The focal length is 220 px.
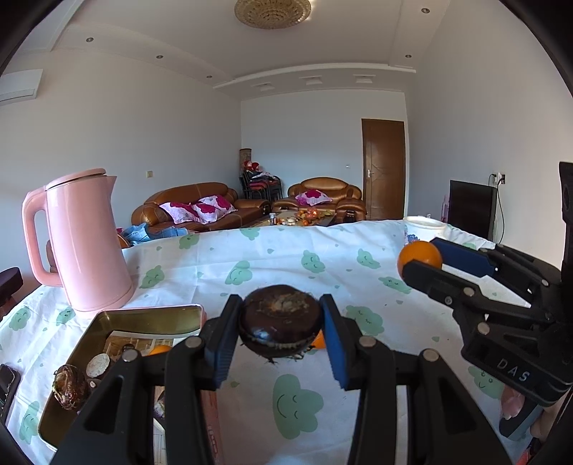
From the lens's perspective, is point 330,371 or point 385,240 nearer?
point 330,371

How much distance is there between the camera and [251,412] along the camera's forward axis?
0.144 metres

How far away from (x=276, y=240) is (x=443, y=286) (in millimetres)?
373

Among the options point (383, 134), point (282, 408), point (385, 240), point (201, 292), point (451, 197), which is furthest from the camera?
point (383, 134)

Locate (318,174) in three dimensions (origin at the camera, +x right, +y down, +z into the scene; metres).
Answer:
(0.763, -1.393, 4.154)

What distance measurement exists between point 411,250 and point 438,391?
0.105m

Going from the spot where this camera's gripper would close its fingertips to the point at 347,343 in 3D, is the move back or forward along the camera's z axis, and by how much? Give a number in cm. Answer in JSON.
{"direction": "back", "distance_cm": 5.4}

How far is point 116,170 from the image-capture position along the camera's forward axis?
1.915 m

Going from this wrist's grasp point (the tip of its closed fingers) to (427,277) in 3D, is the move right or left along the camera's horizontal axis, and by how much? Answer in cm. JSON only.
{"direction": "right", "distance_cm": 8.8}

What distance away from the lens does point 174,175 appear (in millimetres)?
2847

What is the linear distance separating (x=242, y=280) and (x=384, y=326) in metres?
0.242

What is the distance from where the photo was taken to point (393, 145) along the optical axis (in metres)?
3.542

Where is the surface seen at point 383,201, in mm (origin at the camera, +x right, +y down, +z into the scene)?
(2019, -852, 3925)

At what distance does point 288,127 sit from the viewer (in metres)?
4.050

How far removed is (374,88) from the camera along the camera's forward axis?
324.7 cm

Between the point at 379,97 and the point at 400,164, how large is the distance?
144.7cm

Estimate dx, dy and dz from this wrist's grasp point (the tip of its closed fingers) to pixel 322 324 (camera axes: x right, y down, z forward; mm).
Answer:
(21, 4, -30)

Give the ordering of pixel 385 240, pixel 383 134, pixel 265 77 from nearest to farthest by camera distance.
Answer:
pixel 385 240 → pixel 265 77 → pixel 383 134

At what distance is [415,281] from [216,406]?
0.608 feet

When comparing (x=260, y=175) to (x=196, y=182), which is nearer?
(x=196, y=182)

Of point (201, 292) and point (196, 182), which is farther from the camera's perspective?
point (196, 182)

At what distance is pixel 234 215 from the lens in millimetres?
2877

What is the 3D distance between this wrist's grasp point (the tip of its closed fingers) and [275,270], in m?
0.272

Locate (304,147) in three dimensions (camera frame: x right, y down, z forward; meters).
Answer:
(0.477, -1.963, 4.080)

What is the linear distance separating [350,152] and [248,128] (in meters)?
2.247

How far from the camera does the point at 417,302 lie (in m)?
0.277

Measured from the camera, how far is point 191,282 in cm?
37.3
